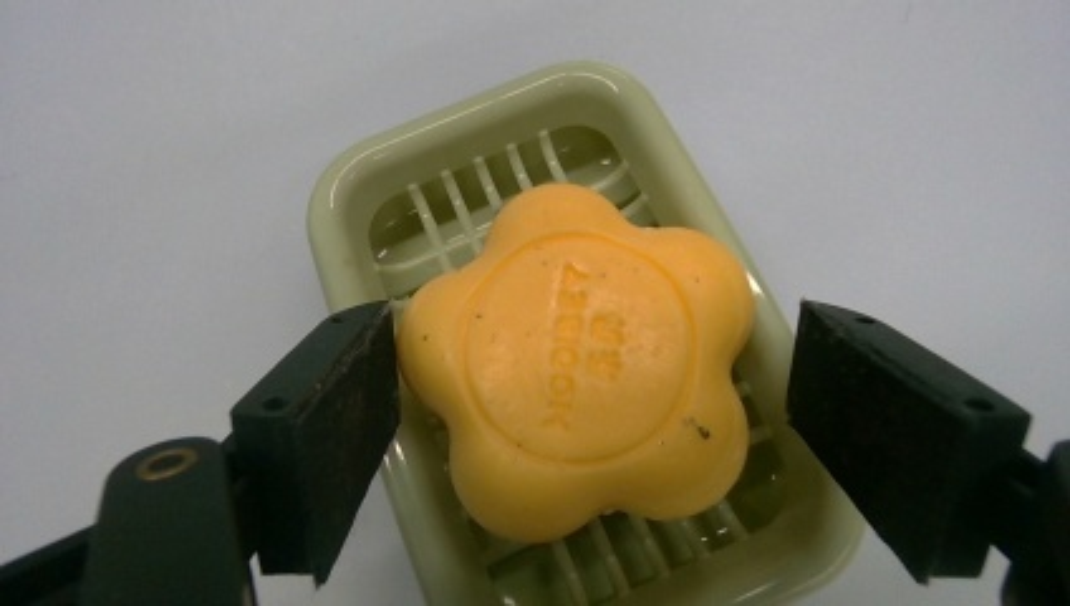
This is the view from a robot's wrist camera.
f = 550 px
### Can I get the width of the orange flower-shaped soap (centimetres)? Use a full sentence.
The orange flower-shaped soap is roughly 5.0 cm across.

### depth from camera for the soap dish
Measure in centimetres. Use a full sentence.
The camera sees the soap dish at a depth of 13.6 cm.

